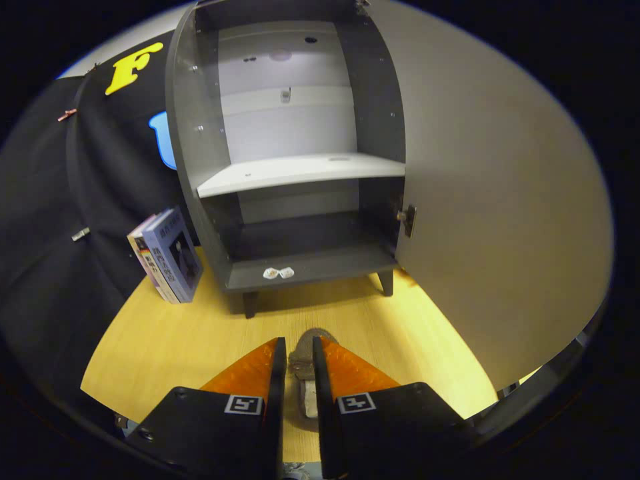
Can you tell if the white shelf @ (301, 173) is more than 9 in away from the camera?
Answer: yes
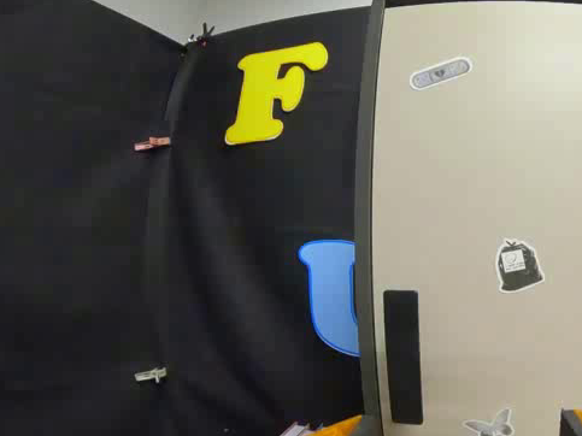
Can you tell if the shoe cabinet @ (554, 284) is more than 6 in away from the camera?
Answer: yes
